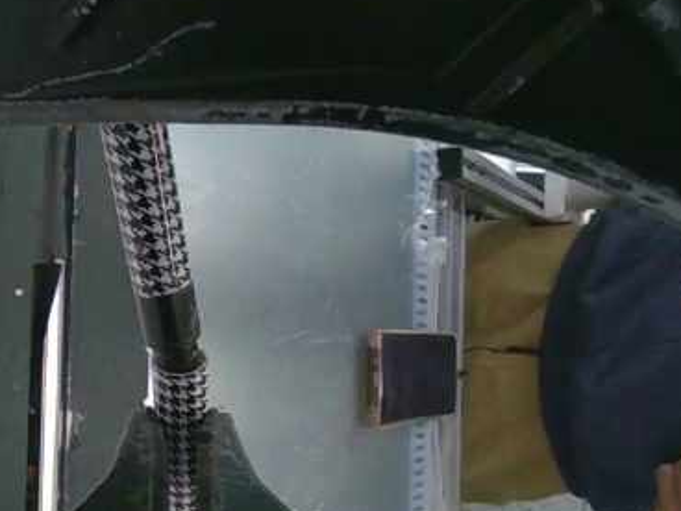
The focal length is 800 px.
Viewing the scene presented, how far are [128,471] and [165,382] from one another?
27mm

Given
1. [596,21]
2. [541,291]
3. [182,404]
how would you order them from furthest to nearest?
[541,291] → [182,404] → [596,21]

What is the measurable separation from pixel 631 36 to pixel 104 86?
0.057m

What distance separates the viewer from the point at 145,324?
0.411 feet

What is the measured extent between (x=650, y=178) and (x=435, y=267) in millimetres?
677

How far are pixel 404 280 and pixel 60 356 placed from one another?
390 mm

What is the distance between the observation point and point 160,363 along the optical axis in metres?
0.129

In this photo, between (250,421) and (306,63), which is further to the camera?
(250,421)

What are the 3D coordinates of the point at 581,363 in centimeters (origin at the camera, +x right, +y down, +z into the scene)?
(24.8, 11.7, 89.0)

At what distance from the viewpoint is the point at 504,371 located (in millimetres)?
935

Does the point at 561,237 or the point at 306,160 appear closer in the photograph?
the point at 306,160

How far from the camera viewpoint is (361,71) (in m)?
0.093

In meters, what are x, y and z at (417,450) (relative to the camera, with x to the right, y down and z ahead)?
(0.065, 0.174, 0.717)

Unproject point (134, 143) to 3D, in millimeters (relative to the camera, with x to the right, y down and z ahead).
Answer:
(-29, -15, 108)

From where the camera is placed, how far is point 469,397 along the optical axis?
36.95 inches

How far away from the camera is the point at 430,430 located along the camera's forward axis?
0.742 meters

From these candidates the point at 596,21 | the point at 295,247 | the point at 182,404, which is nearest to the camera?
the point at 596,21

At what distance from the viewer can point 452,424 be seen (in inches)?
30.61

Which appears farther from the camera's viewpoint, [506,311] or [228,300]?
[506,311]

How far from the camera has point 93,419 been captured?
0.381 meters

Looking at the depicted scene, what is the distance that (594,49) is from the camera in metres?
0.087

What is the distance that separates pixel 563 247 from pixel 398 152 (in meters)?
0.323

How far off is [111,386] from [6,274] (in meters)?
0.084
